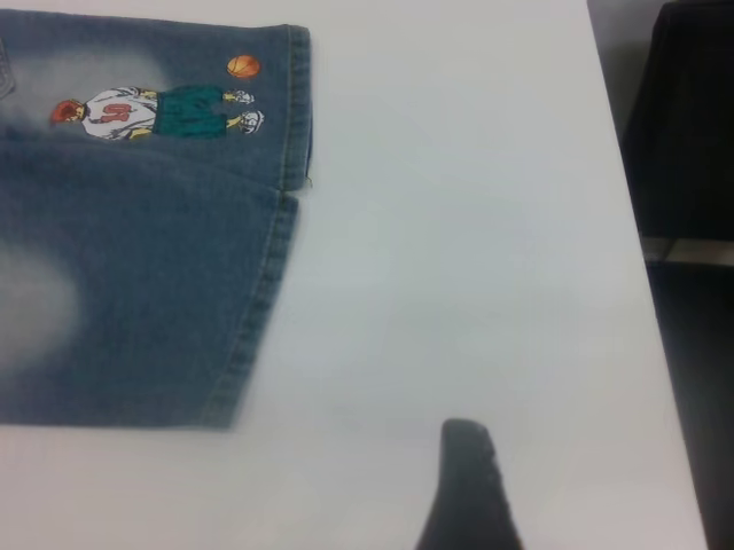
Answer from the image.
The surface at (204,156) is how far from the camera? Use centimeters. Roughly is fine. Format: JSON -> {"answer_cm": 53}
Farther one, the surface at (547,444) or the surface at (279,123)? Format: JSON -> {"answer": "surface at (279,123)"}
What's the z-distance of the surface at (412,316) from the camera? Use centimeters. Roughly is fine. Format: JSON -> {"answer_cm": 46}
